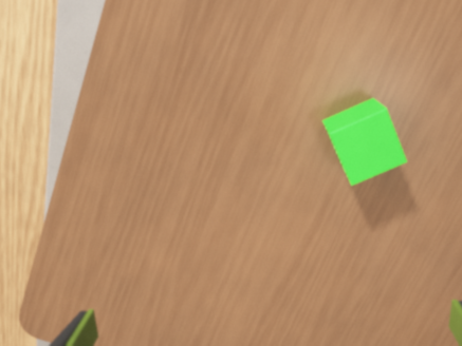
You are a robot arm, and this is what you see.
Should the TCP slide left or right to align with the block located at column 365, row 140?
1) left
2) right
2) right
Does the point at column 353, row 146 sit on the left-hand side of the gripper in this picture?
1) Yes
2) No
2) No
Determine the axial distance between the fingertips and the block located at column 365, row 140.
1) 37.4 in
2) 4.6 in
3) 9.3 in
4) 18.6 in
2) 4.6 in
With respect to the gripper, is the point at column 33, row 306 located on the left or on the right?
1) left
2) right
1) left
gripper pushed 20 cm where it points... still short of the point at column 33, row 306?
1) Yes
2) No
2) No
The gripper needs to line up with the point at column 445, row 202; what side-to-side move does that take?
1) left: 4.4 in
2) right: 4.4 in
2) right: 4.4 in
